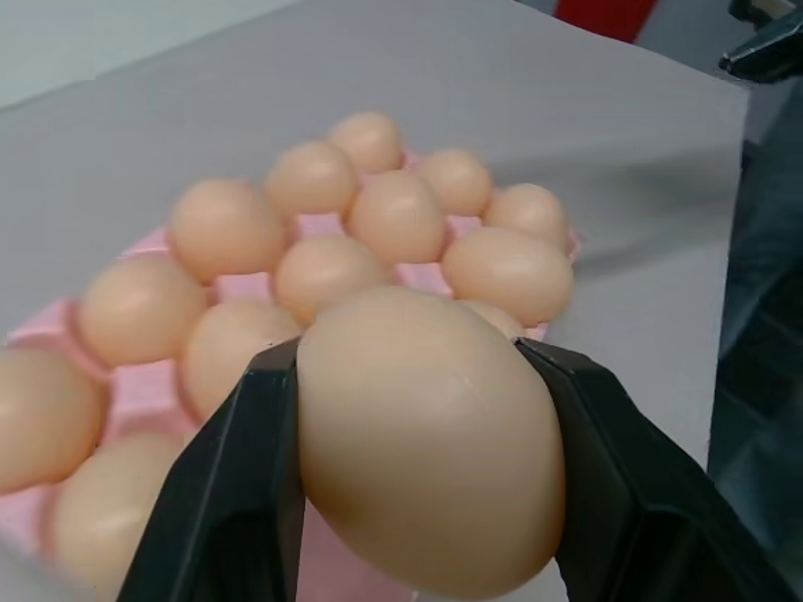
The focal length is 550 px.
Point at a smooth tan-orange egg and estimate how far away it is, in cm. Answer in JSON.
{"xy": [429, 437], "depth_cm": 7.1}
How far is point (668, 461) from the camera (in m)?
0.064
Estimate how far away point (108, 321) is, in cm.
15.9
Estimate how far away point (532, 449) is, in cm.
7.2
